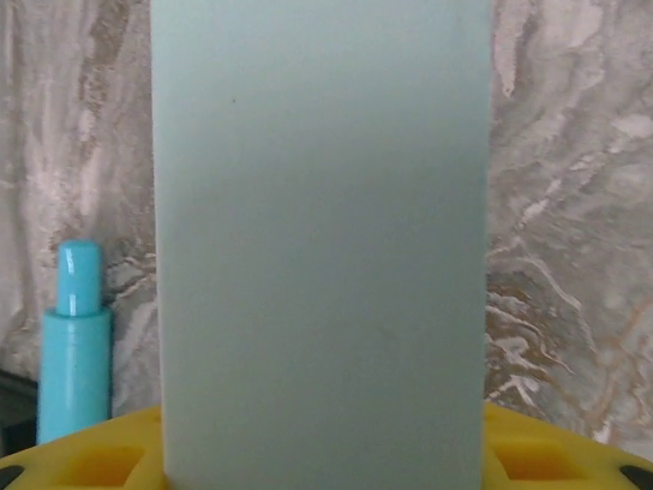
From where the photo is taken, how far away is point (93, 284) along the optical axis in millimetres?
228

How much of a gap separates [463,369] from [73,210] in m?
0.254

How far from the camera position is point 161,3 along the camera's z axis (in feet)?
0.185

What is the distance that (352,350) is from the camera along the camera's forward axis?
6.0cm

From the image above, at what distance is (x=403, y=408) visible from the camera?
0.061 metres

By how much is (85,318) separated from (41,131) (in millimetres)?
121

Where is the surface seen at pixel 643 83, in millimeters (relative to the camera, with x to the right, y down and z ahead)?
(81, -41, 121)

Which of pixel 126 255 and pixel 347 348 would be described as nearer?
pixel 347 348

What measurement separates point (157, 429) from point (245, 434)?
0.021 m

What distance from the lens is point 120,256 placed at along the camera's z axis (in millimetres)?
238

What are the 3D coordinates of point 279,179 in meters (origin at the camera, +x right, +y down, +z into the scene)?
(-0.006, -0.008, 0.059)

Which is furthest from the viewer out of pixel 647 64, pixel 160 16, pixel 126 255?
pixel 126 255

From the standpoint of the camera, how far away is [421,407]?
0.199 ft

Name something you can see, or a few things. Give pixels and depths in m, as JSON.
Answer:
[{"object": "paper box", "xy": [323, 232], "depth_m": 0.059}]

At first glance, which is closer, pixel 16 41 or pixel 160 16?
pixel 160 16

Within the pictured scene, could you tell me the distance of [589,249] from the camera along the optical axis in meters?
0.130

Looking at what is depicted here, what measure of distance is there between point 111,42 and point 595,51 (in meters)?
0.211

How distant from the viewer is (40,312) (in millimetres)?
284
